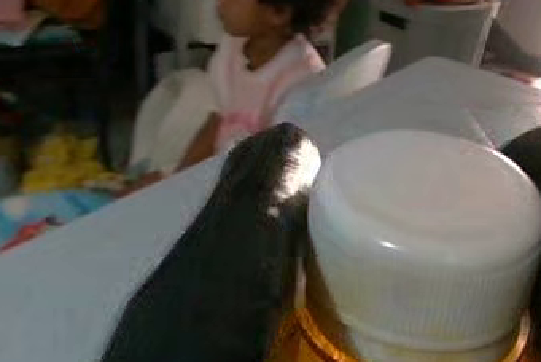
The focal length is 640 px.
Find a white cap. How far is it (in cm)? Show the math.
Location: (427, 224)
Edge pixels: (310, 232), (532, 277)
Size in the image = √((532 - 310)² + (277 - 232)²) = 227 px
Real size ≈ 2.5 cm
Depth = focal length · real size / size in the image = 640 · 2.5 / 227 = 7.0 cm
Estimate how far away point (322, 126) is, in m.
0.562
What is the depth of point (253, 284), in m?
0.062
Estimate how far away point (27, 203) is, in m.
1.054
